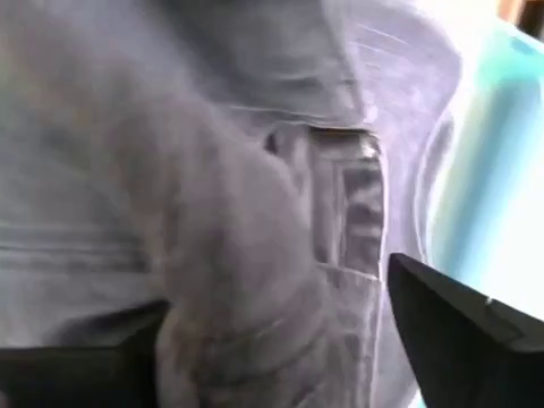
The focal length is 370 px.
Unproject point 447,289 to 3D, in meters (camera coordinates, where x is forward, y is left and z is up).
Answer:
(0.079, -0.039, -0.019)

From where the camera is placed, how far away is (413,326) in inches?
3.43

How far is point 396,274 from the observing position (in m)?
0.098

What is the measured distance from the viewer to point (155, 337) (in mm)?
61

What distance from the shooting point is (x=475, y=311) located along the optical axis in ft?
0.224

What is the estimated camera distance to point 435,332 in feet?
0.249

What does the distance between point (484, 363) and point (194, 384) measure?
0.157 feet

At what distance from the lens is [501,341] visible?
5.7 centimetres

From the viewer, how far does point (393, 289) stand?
0.100 m

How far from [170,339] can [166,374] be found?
0.015m

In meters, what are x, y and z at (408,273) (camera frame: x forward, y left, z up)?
(0.089, -0.034, -0.017)

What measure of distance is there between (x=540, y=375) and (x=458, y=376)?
0.073 ft

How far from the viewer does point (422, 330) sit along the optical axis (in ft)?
0.271

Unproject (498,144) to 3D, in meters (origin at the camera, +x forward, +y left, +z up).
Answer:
(0.195, -0.125, 0.033)

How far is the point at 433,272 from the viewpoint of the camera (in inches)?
3.53
